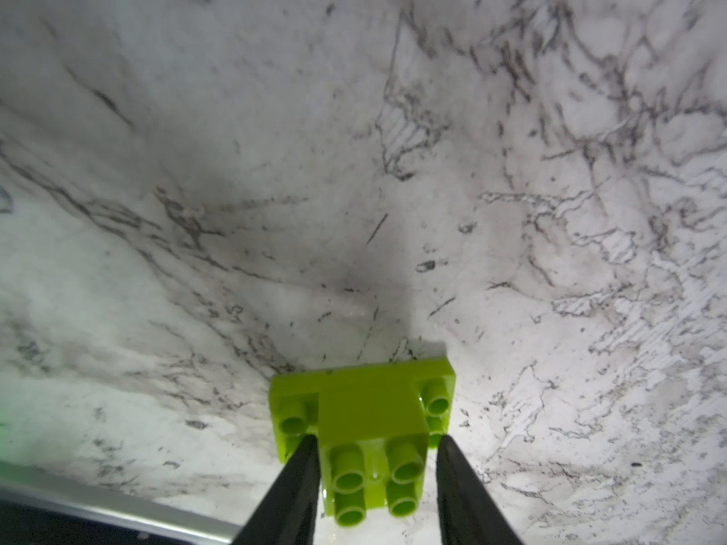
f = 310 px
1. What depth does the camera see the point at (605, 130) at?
3.4 inches
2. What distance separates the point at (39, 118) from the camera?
2.8 inches
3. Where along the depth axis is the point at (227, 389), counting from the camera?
4.2 inches
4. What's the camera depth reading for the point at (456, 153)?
3.3 inches
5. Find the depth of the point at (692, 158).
3.7 inches
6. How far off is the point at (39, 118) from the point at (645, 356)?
8.4 inches
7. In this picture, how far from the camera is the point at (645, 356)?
5.0 inches
